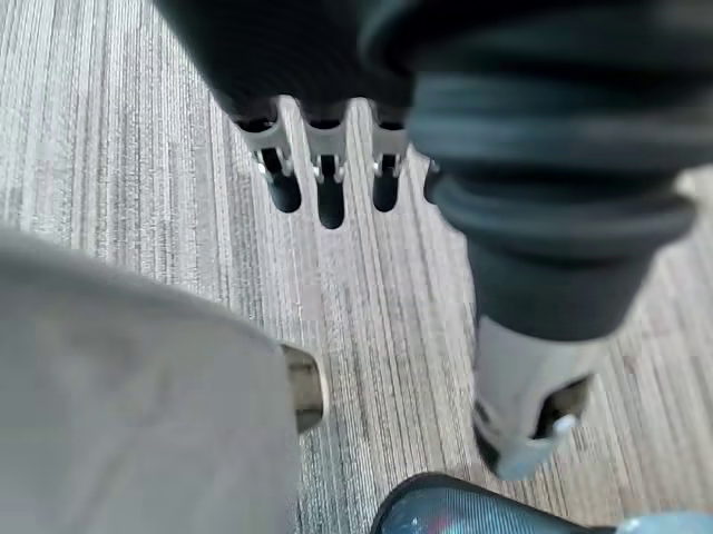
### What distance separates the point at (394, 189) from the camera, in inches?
It's roughly 7.0 inches from the lens.

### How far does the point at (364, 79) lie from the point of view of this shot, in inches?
About 2.5 inches.

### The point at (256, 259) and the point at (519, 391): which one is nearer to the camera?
That would be the point at (519, 391).

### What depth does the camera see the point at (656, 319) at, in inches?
It's roughly 24.7 inches from the lens.

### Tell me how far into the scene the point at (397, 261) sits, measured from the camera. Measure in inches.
Its depth is about 19.2 inches.

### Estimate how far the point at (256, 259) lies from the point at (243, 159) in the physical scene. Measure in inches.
Around 5.6 inches, point to point.

